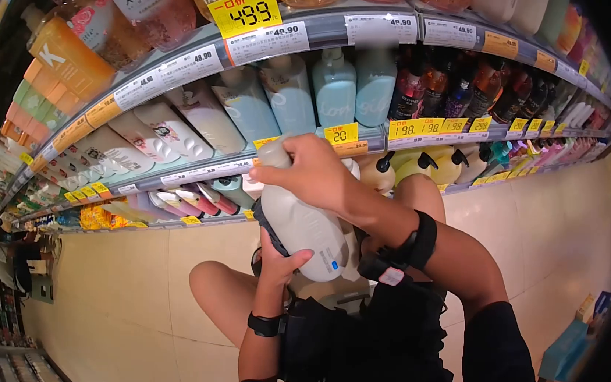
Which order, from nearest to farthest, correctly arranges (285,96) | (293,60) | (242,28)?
(242,28) < (293,60) < (285,96)

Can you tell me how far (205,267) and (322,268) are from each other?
0.801 ft

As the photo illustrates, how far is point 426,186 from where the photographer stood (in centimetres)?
40.4

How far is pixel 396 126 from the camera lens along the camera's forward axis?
0.439m

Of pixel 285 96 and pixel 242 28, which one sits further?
pixel 285 96

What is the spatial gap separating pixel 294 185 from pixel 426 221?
14.5 centimetres

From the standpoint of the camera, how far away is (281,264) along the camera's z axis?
301mm

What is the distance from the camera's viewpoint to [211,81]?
0.329m

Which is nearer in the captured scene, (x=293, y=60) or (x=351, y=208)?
(x=351, y=208)

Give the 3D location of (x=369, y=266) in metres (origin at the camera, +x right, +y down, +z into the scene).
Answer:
(0.075, 0.085, 0.243)

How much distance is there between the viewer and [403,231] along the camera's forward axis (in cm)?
20.9

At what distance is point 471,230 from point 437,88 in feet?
2.763

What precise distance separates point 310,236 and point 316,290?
65.3 cm

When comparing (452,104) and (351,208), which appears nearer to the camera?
(351,208)

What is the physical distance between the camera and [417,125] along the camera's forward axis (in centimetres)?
43.8

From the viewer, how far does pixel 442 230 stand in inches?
8.36

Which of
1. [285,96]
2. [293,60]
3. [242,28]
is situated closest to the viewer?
[242,28]

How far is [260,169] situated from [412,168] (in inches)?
20.50

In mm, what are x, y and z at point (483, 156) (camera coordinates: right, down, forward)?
(555, -104, 537)

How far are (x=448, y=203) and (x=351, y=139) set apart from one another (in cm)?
77.8

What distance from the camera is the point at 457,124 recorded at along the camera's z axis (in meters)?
0.429

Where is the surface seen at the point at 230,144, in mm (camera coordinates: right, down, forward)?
(-156, -98, 454)

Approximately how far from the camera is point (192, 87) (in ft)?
0.972
